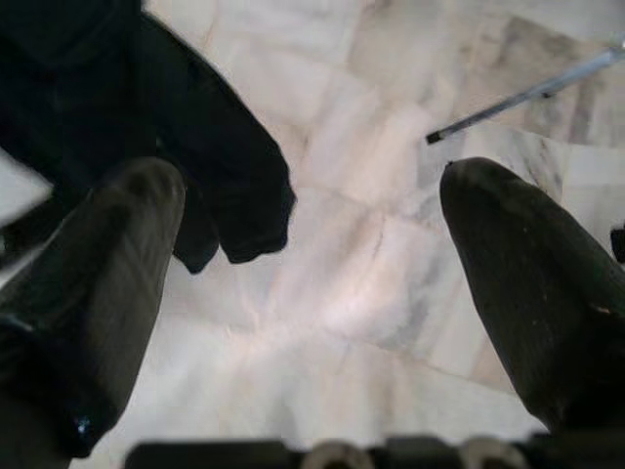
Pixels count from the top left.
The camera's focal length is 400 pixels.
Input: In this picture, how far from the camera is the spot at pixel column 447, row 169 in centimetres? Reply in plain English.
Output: 10.9 centimeters or so.
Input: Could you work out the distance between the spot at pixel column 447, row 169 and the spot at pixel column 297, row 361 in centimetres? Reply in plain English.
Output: About 68.2 centimeters.
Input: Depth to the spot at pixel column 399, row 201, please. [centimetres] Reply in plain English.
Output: It's roughly 83.6 centimeters from the lens.
